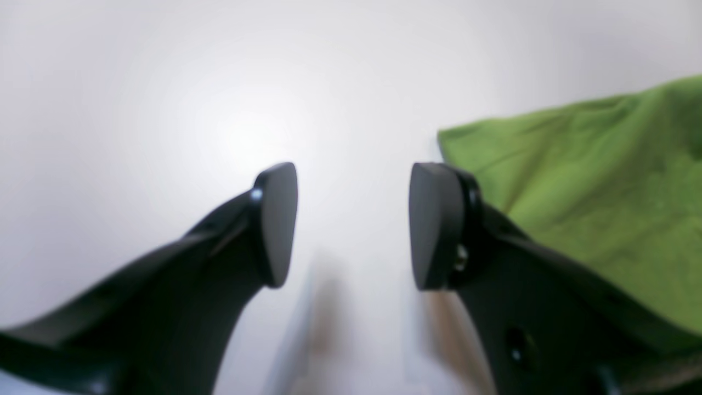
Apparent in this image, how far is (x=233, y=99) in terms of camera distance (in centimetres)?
16.8

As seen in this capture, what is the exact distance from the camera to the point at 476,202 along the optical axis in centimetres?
7.8

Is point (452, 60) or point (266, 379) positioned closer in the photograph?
point (266, 379)

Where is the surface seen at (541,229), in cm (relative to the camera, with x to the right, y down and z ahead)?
(9.3, 1.4, 14.9)

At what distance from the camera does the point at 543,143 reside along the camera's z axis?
163 mm

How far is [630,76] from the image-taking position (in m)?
0.190

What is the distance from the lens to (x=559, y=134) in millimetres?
166

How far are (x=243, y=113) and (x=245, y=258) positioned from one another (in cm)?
11.3

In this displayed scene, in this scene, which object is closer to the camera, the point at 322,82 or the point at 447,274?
the point at 447,274

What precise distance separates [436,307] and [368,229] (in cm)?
4.9

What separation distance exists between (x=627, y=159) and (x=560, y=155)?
0.034m

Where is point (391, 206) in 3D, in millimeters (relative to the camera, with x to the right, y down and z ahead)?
(18, 3, 155)

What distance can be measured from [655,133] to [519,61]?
0.085 metres

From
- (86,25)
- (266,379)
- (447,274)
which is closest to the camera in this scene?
(447,274)

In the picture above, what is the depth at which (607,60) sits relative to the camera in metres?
0.193

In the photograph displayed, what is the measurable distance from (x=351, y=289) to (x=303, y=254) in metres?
0.029

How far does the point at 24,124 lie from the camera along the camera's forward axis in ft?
0.513

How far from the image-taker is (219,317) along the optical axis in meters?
0.072

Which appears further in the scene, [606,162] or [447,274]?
[606,162]

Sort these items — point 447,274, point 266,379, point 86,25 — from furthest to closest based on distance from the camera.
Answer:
point 86,25, point 266,379, point 447,274

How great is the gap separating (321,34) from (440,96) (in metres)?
0.083

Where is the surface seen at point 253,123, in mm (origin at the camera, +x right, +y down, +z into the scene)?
(-57, -42, 164)

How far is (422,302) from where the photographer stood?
0.142 meters
